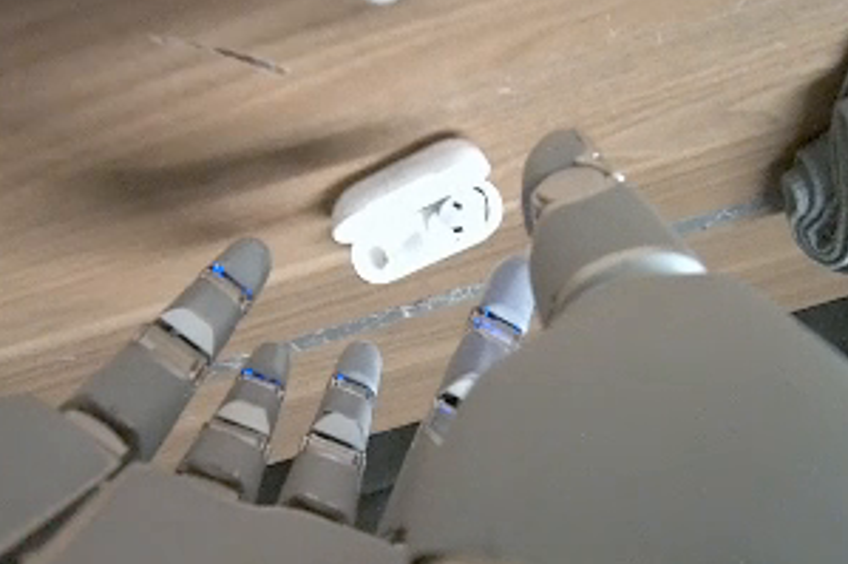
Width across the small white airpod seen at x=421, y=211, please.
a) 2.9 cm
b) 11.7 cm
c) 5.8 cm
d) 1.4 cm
c
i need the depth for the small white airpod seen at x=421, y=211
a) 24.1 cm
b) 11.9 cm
a
